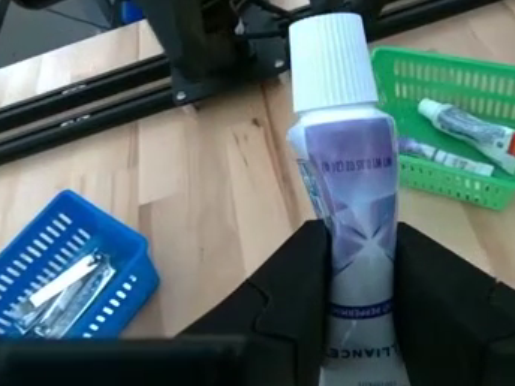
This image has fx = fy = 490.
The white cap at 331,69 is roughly 1.5 cm across.
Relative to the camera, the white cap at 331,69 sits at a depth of 9.0 cm.
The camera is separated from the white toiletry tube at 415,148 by 39.1 cm.
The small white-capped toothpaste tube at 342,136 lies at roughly 8.8 cm from the camera.
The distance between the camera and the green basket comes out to 40.1 cm.
